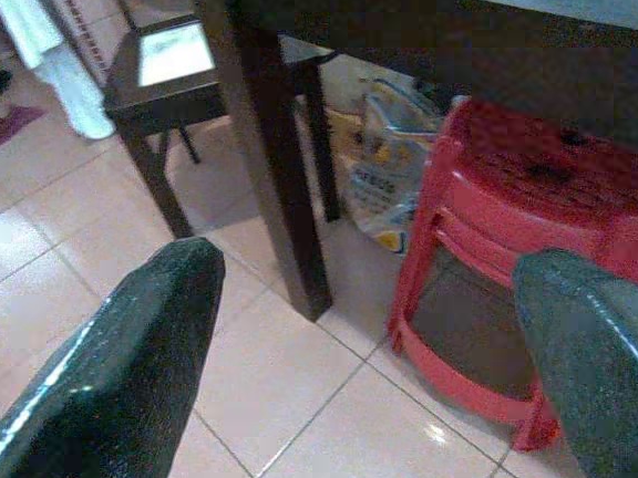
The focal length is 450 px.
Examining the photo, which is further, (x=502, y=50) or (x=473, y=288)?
(x=473, y=288)

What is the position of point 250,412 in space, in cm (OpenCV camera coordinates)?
(-12.4, 31.7, 82.9)

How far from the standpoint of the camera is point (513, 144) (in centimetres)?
49.9

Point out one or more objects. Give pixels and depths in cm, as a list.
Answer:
- table leg (267, 154): 59.2 cm
- red stool (528, 231): 45.3 cm

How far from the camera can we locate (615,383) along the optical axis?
0.216ft

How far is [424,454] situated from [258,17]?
68.6 cm

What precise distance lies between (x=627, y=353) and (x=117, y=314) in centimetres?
7.4

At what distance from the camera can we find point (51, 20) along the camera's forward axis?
3.847 ft

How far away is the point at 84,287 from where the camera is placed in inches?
42.69

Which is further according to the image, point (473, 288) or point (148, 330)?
point (473, 288)

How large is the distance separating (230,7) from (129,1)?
2.398ft

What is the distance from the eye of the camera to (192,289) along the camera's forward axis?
0.273 ft

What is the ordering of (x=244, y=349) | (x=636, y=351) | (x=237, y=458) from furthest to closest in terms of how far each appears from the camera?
(x=244, y=349), (x=237, y=458), (x=636, y=351)

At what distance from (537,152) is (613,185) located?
82mm

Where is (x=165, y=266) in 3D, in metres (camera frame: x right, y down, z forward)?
(-0.027, 0.005, 0.081)

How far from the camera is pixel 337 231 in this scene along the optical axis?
107.3cm

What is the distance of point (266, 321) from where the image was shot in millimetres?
948

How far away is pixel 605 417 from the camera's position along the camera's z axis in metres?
0.069
